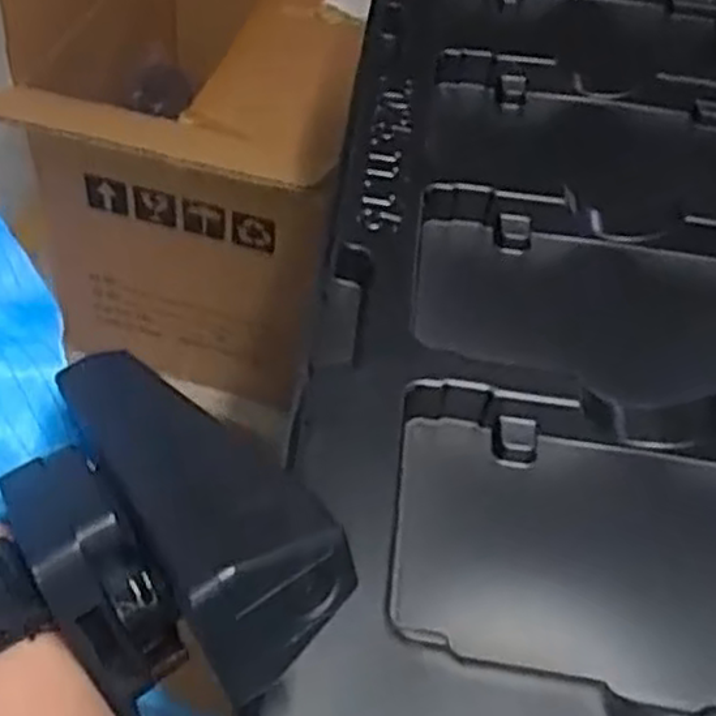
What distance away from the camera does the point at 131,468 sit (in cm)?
16.8

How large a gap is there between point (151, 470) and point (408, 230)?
145 mm

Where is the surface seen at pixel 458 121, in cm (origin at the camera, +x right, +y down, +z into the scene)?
(4.3, -10.3, 37.2)

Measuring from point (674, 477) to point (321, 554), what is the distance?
14.8cm

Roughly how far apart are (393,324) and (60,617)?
14.4cm

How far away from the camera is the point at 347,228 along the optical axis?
0.289 metres

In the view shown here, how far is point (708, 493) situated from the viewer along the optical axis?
265mm

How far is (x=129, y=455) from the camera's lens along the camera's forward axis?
170 mm

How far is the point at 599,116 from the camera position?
0.369 m

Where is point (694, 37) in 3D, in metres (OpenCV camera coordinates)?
(0.162, -0.156, 0.415)

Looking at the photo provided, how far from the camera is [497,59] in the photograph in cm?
36.1

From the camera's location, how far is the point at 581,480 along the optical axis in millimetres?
267

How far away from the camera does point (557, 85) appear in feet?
1.197

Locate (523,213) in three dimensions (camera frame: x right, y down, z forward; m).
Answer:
(0.059, -0.052, 0.311)

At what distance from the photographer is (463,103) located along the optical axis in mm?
370
